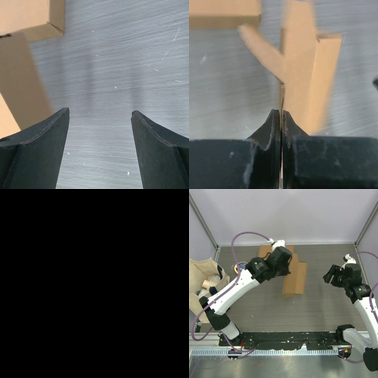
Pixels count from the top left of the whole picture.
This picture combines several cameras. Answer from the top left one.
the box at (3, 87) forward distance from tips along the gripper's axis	6 cm
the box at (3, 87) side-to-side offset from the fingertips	13 cm to the left
